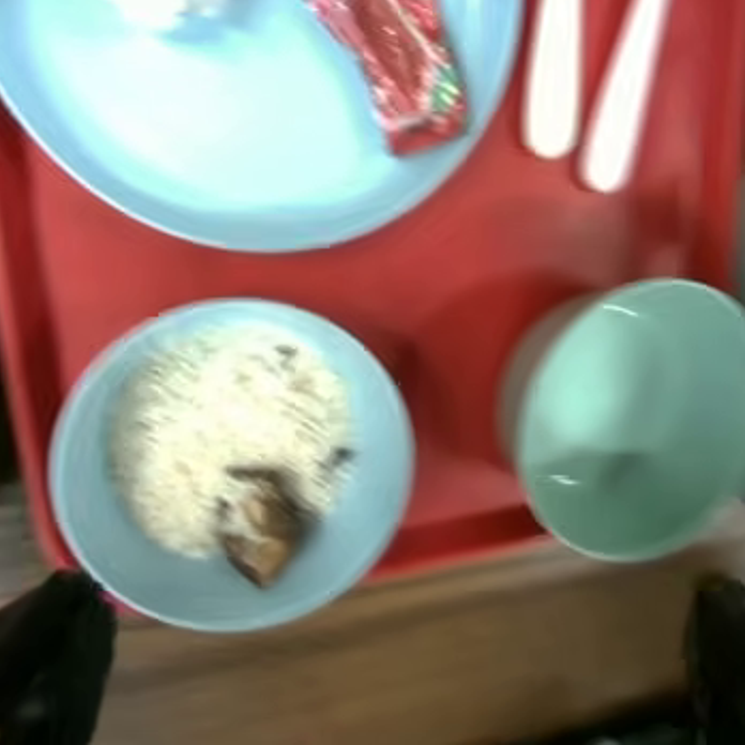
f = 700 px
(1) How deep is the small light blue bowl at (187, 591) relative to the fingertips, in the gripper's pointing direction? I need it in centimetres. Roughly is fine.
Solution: 12
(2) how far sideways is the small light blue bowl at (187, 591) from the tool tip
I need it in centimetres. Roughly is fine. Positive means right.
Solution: -8
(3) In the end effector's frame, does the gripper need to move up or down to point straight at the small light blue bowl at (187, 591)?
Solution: down
